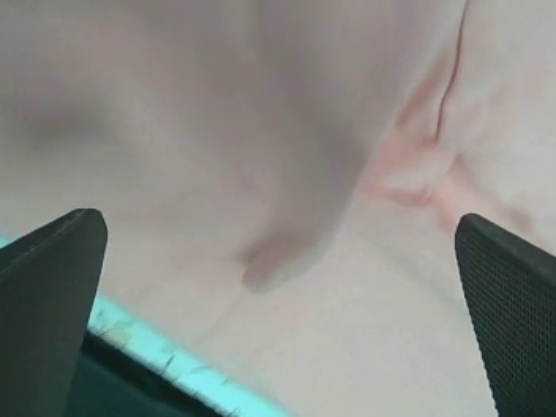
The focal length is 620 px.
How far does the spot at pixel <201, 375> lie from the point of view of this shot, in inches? 10 inches from the camera.
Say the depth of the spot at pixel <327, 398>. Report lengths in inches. Around 11 inches.
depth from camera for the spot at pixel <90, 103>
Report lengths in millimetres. About 181 millimetres from the camera.
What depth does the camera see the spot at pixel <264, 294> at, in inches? Close to 9 inches.
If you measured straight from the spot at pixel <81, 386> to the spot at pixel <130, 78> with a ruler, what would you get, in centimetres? About 15 centimetres, straight-line.
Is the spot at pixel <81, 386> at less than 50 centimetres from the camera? yes
